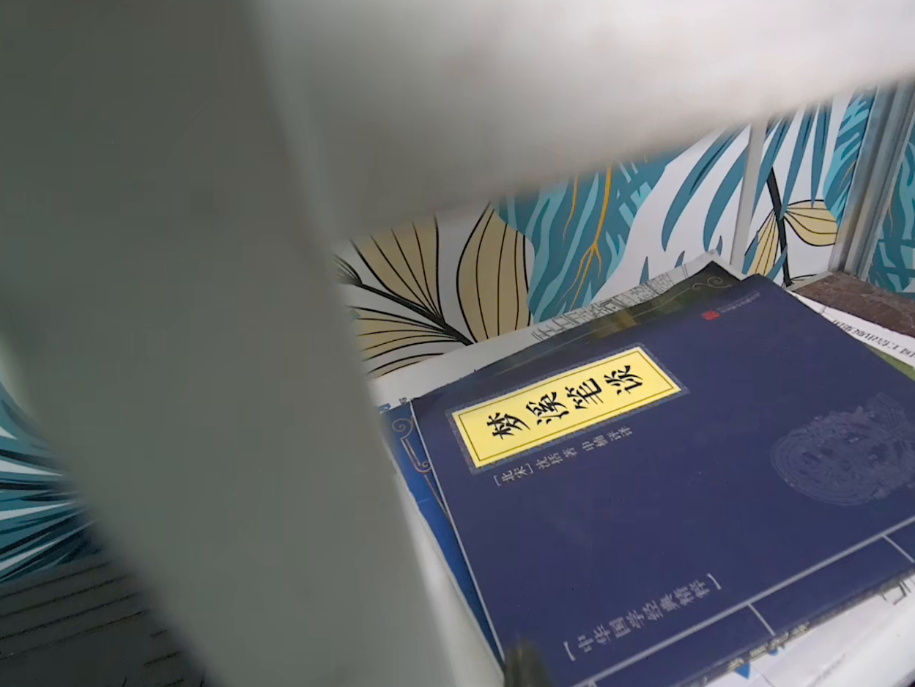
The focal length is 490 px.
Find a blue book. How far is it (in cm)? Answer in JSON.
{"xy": [694, 478], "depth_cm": 17.7}
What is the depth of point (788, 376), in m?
0.21
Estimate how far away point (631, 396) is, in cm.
21.2
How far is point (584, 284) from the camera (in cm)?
55.1
